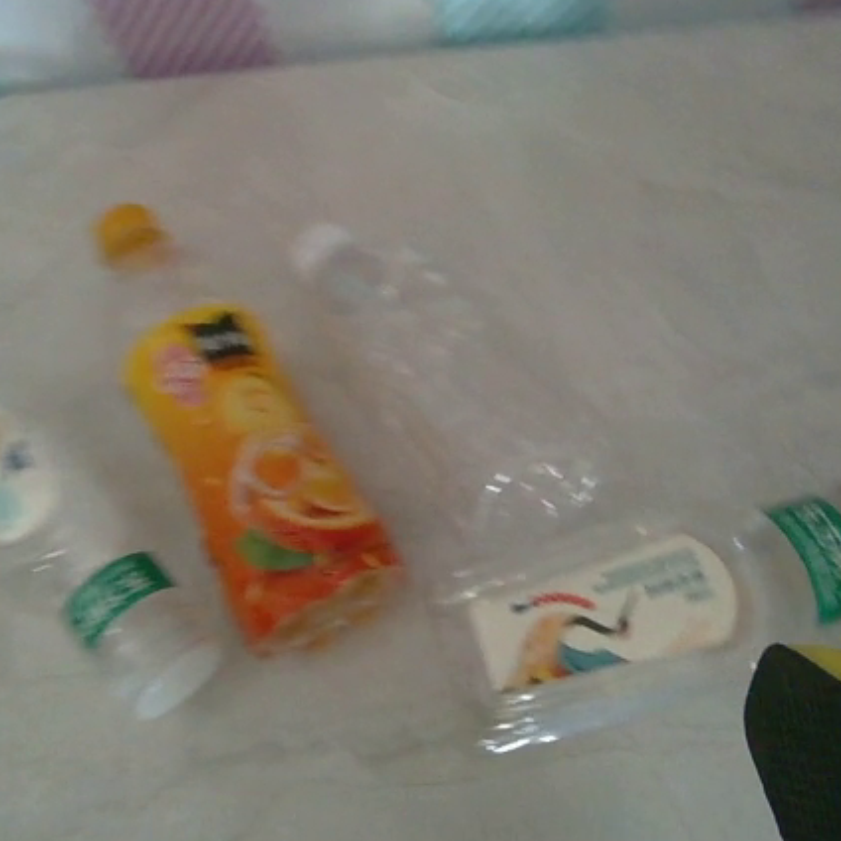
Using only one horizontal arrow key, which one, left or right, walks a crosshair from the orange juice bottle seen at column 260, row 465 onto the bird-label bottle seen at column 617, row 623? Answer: right
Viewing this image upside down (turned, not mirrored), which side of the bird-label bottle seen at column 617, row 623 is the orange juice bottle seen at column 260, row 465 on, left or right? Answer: right
